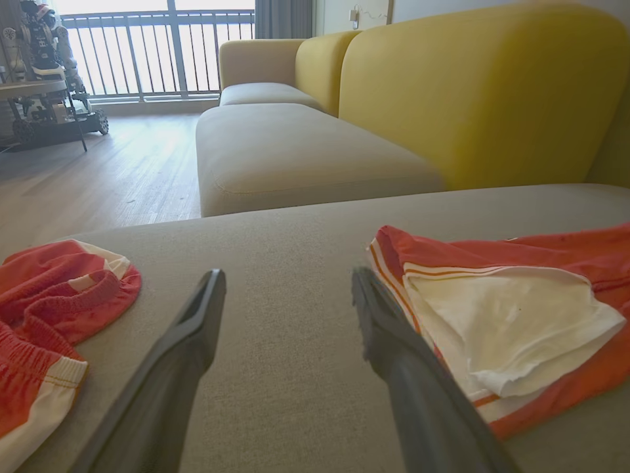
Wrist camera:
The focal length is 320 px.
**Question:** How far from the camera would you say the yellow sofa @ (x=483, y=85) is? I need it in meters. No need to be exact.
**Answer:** Estimated at 0.72 meters.

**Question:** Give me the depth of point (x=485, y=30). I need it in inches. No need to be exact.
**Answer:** Close to 28 inches.

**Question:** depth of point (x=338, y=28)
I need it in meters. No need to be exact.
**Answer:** 2.52 meters.

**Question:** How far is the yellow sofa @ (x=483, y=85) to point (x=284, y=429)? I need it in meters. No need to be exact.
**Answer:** 0.78 meters

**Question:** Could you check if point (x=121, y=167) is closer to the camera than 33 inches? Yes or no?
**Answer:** No.

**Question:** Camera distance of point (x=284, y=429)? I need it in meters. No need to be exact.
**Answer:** Point (x=284, y=429) sits about 0.19 meters away.

